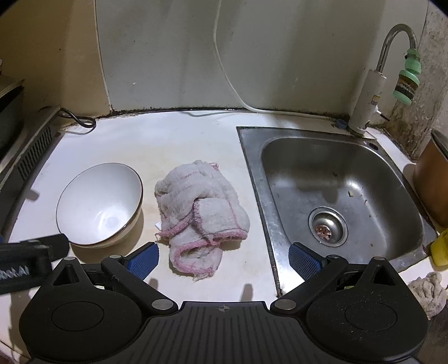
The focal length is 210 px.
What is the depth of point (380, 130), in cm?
52.8
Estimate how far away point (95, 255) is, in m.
0.231
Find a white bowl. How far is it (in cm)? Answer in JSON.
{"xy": [98, 207], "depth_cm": 25.9}
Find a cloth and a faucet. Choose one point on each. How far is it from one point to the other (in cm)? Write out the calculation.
Cloth: pixel (203, 215), depth ≈ 22.5 cm
Faucet: pixel (366, 107), depth ≈ 40.6 cm
Gap in the image plane ≈ 46.1 cm
Depth gap = 40.6 − 22.5 = 18.1 cm
Straight-line distance = √(gap in the image plane² + depth gap²) = √(46.1² + 18.1²) = 49.5 cm
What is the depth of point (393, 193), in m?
0.399
